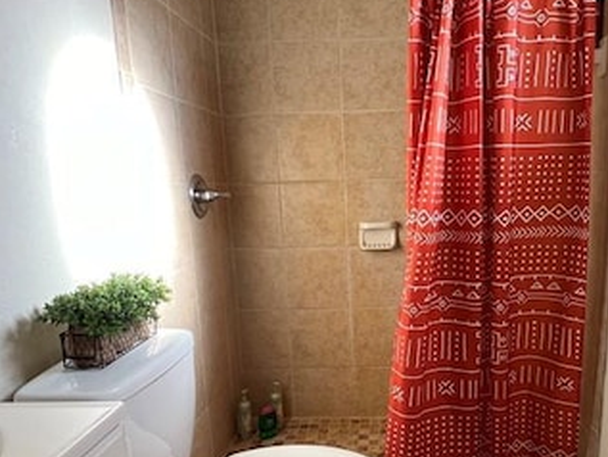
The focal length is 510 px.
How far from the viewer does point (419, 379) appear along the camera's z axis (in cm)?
166

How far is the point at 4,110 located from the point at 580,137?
57.8 inches

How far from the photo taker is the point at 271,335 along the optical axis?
2.45m

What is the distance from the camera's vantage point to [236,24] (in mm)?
2327

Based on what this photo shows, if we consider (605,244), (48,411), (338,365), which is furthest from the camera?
(338,365)

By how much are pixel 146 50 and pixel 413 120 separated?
850 millimetres

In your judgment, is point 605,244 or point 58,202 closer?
point 58,202

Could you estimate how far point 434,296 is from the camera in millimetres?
1643

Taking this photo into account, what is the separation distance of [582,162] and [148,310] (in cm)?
130

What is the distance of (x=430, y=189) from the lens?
5.28ft

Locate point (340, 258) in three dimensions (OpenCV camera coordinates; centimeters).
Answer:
(18, 15, 234)

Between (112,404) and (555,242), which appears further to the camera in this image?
(555,242)

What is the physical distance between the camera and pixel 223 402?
221 centimetres

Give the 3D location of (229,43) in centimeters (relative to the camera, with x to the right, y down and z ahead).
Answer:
(-29, -77, 234)

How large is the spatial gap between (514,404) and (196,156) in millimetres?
1487

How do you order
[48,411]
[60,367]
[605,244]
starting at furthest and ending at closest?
[605,244], [60,367], [48,411]

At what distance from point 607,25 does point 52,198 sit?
1600 mm

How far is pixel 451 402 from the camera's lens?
1.68m

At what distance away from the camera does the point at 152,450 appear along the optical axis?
1122 millimetres

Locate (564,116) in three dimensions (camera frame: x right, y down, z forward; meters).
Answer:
(0.81, -0.34, 1.51)

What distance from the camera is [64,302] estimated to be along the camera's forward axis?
1126 mm

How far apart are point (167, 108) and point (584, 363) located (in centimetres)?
164
